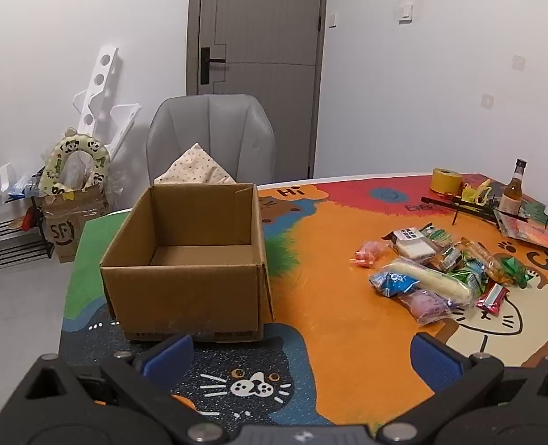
How far back from the lens is pixel (326, 134)? Reply in plain English. The distance from the camera to pixel (326, 134) comes out to 7.1 feet.
What's the range from the camera to pixel (68, 32)? Reply in plain English. Pixel (68, 32) appears at a camera distance of 4.7 feet.
Pixel (139, 60): how much farther than pixel (156, 209)? Reply in plain English. From the camera, pixel (139, 60) is more distant than pixel (156, 209) by 4.1 feet.
Looking at this photo, what's the depth of pixel (34, 116)? Reply in plain English. The camera is separated from pixel (34, 116) by 5.1 feet.
For this image, determine the depth of pixel (418, 22). Reply in plain English. The distance between the lens and pixel (418, 22) is 3.9 feet.
In this picture, how far from the camera is pixel (323, 122)? Reply in plain English. Looking through the camera, pixel (323, 122) is about 7.1 feet away.
I'm wondering how far pixel (139, 60) is from pixel (34, 116). Reply in plain English. Measured in 3D, the distance from pixel (34, 116) to pixel (139, 60) is 2.4 feet.
